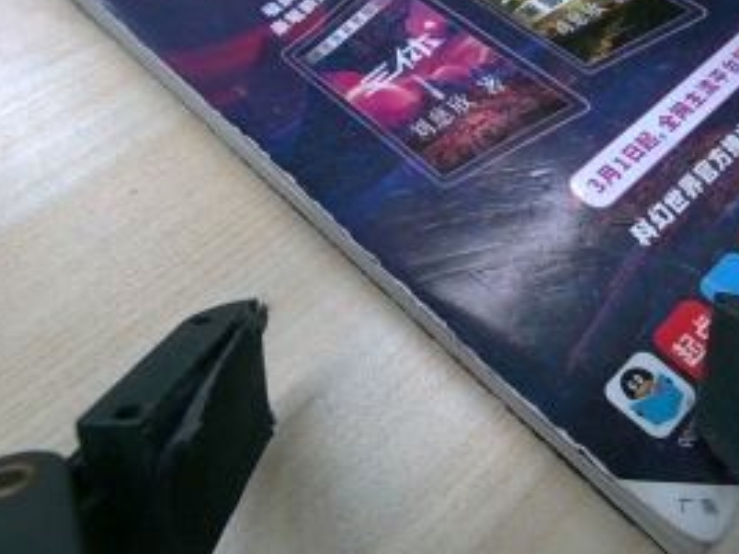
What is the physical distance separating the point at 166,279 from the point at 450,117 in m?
0.070

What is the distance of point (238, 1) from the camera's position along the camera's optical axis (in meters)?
0.159

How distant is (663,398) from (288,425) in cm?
6.6

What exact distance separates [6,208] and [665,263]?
141 millimetres

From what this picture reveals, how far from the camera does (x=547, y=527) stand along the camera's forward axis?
97 millimetres

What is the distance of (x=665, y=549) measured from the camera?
9.0 cm

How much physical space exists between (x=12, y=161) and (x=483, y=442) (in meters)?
0.125

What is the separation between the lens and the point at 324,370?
11.5 centimetres

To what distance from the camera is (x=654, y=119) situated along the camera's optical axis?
128mm

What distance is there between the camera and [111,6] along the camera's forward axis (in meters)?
0.158

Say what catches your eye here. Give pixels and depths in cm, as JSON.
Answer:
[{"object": "table", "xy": [20, 183], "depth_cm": 14.5}]

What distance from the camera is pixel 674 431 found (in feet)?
0.306

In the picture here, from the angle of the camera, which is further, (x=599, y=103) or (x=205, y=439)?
(x=599, y=103)

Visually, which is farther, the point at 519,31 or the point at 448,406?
the point at 519,31

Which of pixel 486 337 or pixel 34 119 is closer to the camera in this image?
pixel 486 337

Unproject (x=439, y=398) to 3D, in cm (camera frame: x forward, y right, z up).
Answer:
(11.0, 1.3, -2.2)

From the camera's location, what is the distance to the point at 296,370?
0.115 metres

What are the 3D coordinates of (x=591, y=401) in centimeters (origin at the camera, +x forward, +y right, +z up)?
(9.7, 3.8, -2.1)
